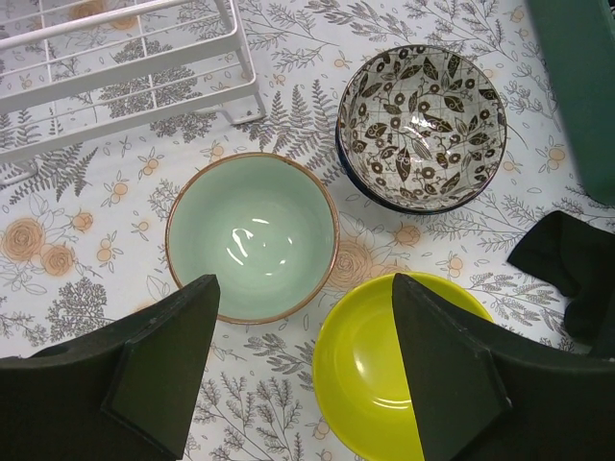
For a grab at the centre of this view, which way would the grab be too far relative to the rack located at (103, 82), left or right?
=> right
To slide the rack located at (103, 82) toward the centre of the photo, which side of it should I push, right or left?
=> left
